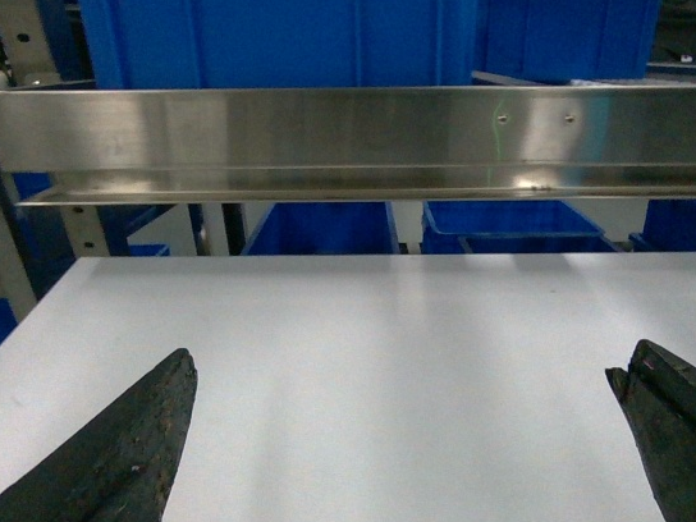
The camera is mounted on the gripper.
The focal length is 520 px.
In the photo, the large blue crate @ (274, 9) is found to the left of the gripper.
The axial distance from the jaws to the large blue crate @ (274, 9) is 38.0 centimeters.
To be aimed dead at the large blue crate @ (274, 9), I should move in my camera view up.
